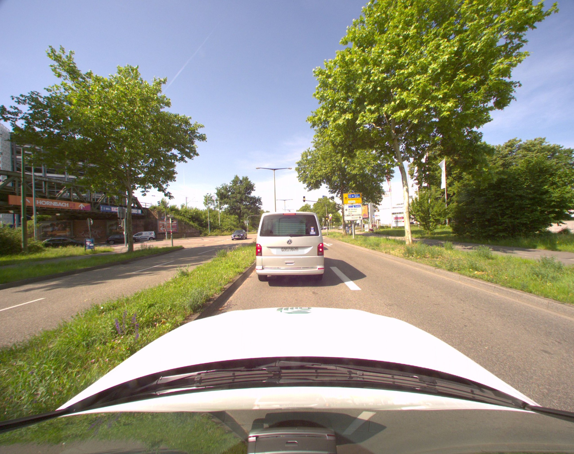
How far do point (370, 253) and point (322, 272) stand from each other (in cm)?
727

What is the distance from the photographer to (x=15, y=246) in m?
16.5

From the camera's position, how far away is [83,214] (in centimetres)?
3578

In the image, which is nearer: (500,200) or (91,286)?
(91,286)

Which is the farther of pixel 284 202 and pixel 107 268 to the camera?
pixel 284 202

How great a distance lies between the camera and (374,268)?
7685mm

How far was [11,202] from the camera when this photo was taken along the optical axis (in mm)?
23312

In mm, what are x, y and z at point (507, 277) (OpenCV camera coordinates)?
(5143, 1216, 5107)

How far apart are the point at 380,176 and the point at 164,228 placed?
121 feet

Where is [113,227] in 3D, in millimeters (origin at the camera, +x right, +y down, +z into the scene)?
(-33910, 374, 40945)

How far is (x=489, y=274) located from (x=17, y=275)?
600 inches

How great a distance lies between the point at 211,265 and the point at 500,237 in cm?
1739

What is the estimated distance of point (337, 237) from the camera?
25.8 m

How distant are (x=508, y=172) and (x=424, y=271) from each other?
13180mm

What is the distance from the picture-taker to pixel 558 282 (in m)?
4.29

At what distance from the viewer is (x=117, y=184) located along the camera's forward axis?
16.3m

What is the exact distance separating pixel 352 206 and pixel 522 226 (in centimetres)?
1278

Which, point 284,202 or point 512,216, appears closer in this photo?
point 512,216

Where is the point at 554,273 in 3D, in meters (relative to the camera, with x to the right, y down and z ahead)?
(6.87, 1.23, 5.59)

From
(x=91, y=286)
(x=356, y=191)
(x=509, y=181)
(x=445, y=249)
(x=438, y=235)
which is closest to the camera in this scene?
(x=91, y=286)

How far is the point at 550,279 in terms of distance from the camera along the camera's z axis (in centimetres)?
486

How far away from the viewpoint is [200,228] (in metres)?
51.6

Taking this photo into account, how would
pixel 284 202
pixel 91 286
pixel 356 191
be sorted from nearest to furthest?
pixel 91 286 < pixel 356 191 < pixel 284 202
